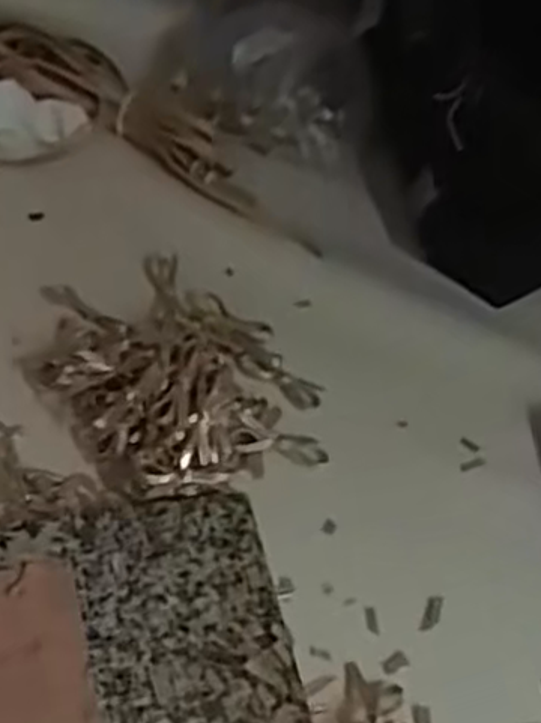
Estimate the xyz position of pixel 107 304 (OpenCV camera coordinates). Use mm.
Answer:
(-132, -46, 871)

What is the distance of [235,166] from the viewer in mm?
941

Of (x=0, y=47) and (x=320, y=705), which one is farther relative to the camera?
(x=0, y=47)

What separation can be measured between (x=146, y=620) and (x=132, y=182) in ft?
1.355

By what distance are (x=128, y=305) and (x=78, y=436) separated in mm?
149

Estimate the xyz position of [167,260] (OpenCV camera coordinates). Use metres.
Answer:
(-0.083, -0.078, 0.874)

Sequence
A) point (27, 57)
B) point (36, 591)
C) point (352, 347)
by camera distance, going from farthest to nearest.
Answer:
1. point (27, 57)
2. point (352, 347)
3. point (36, 591)

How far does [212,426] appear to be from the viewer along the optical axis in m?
0.748

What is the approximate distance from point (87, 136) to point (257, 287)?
0.673 ft

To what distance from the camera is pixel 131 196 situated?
3.009 ft

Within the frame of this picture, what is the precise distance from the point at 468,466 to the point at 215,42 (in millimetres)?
440

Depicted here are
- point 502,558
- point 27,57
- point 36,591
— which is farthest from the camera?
point 27,57

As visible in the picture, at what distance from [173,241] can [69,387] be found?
174 mm

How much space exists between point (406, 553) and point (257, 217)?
12.84 inches

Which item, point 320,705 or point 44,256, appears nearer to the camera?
point 320,705

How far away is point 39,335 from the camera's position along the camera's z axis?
823 millimetres

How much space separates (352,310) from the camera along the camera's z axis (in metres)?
0.879

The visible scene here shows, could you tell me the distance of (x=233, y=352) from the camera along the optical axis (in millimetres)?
819

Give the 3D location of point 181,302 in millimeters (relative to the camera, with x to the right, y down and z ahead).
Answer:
(-71, -45, 851)

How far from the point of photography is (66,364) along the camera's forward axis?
30.92 inches

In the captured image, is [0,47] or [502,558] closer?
[502,558]

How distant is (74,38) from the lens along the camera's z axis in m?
0.997

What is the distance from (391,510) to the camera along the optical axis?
2.497ft
